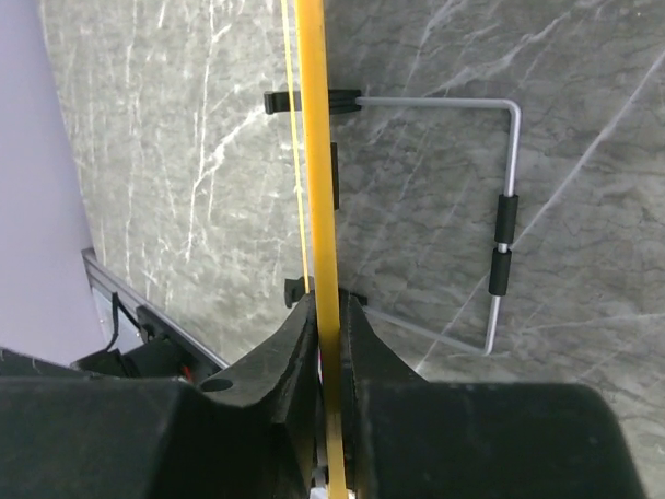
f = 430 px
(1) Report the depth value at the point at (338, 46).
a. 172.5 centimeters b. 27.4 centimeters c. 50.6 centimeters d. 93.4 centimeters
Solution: b. 27.4 centimeters
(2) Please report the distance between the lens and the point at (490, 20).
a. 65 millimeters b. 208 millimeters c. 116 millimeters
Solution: b. 208 millimeters
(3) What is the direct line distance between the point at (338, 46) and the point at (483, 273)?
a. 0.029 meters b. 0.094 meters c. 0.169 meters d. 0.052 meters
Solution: c. 0.169 meters
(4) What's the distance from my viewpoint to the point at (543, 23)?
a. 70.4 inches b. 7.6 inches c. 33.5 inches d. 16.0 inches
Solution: b. 7.6 inches
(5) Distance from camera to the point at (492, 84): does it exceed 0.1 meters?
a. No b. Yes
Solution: b. Yes
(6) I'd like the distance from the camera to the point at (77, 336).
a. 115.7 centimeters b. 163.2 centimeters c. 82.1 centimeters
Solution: c. 82.1 centimeters
